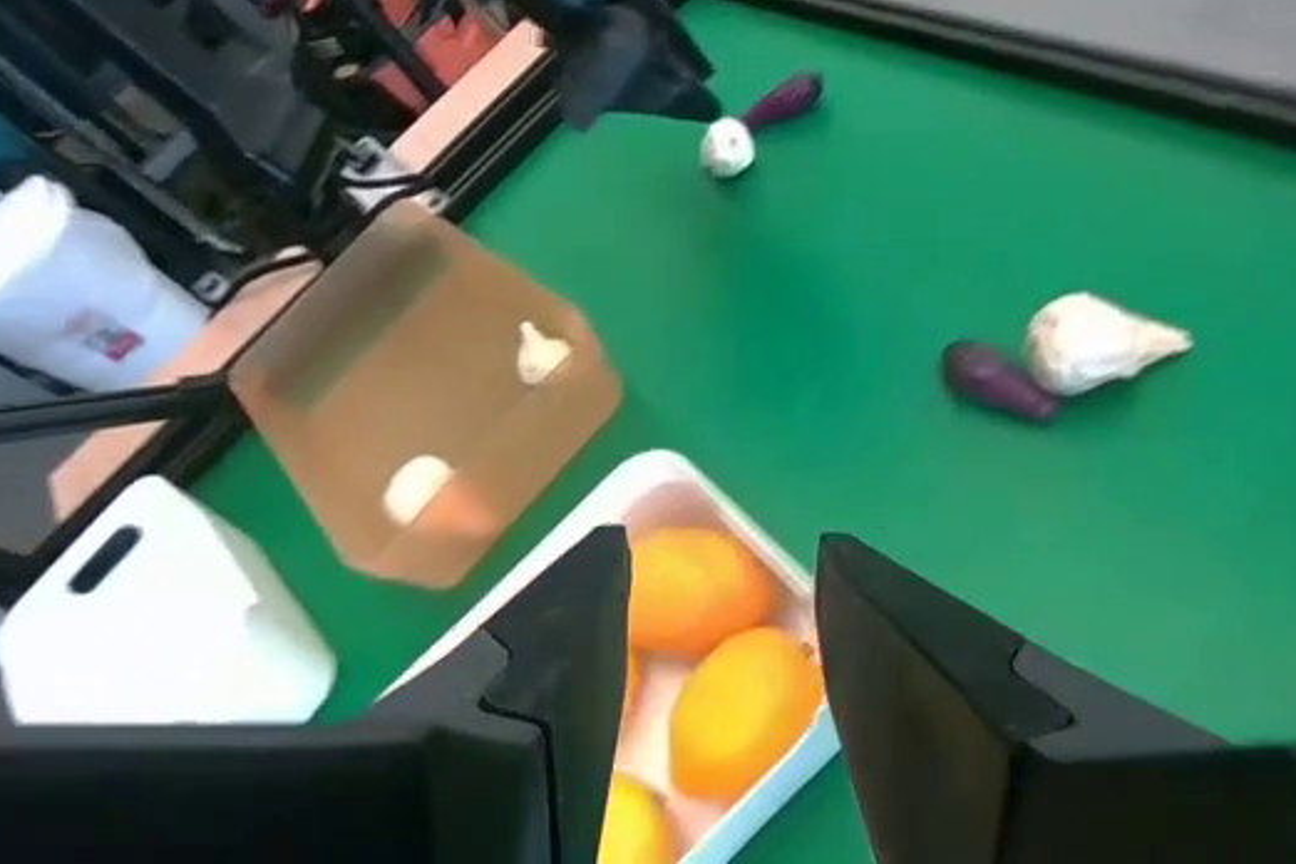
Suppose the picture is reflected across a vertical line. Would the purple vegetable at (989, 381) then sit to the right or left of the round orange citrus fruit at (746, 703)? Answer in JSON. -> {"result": "left"}
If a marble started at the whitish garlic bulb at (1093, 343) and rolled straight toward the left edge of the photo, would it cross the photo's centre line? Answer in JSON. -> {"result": "yes"}
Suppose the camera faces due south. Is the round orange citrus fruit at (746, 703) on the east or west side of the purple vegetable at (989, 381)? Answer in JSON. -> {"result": "east"}
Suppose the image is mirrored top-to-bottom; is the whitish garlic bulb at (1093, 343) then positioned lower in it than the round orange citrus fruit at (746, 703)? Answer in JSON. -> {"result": "yes"}
